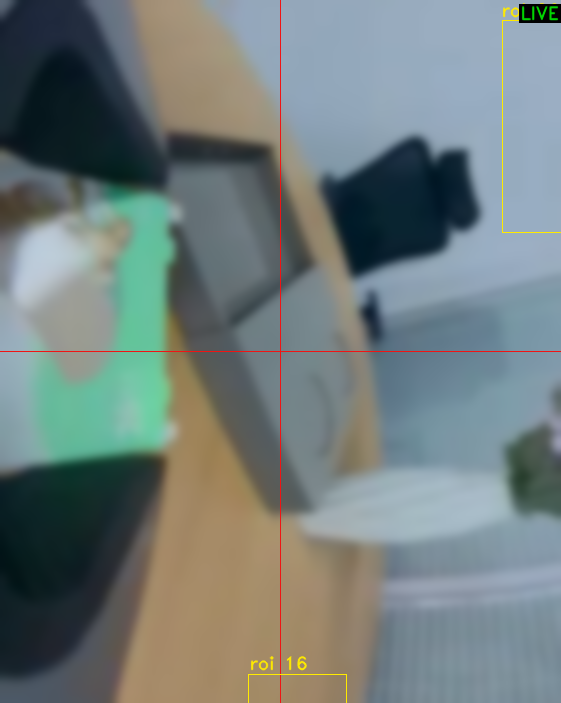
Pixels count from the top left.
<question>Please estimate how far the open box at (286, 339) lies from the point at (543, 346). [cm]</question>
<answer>90.3cm.</answer>
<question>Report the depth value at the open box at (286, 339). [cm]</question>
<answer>31.5cm.</answer>
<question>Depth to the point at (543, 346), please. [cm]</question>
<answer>85.4cm.</answer>
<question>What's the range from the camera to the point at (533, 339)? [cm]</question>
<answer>89.5cm.</answer>
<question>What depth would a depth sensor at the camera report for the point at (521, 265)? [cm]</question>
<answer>119.1cm.</answer>
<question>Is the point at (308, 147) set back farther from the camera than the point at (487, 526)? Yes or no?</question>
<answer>Yes.</answer>
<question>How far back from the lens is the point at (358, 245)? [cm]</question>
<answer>134.9cm.</answer>
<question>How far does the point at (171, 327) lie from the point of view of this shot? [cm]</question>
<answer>26.3cm.</answer>
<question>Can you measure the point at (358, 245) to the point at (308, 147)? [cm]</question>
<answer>44.6cm.</answer>
